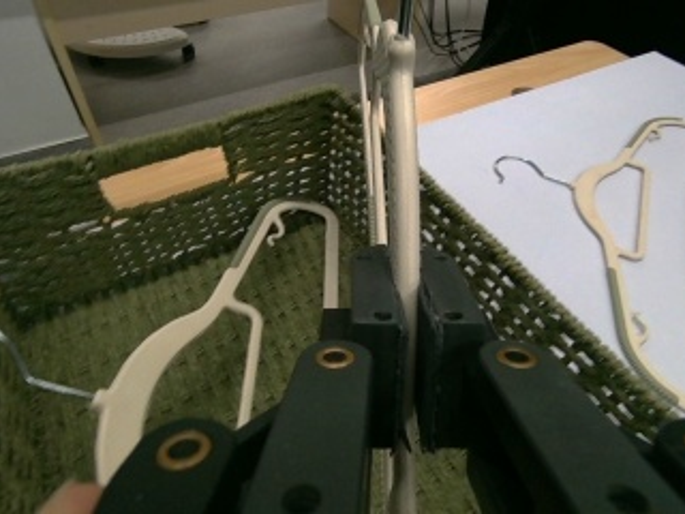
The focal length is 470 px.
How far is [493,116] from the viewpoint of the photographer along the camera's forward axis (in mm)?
547

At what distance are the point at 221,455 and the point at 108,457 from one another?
18.6 cm

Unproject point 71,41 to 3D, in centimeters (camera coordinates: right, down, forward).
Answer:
(-69.3, -55.1, 119.1)

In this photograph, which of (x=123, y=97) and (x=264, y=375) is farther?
(x=123, y=97)

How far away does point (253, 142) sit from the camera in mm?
332

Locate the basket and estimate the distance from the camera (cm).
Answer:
[1,215], 27.4 cm

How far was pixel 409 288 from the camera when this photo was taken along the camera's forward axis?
9.1 centimetres

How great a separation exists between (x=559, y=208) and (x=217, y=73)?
5.182 ft

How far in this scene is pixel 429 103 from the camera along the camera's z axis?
23.45 inches

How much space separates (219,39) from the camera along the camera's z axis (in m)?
1.910

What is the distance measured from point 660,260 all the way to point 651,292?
44 millimetres

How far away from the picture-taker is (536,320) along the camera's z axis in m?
0.236

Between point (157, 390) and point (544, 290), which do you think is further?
point (157, 390)

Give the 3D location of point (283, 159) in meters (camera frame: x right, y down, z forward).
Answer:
(-0.045, -0.075, 0.358)

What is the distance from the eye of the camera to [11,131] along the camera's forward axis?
3.985 ft

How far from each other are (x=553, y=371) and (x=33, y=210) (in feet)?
1.014

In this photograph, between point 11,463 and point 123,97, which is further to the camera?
point 123,97

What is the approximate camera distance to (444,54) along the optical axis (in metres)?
1.900
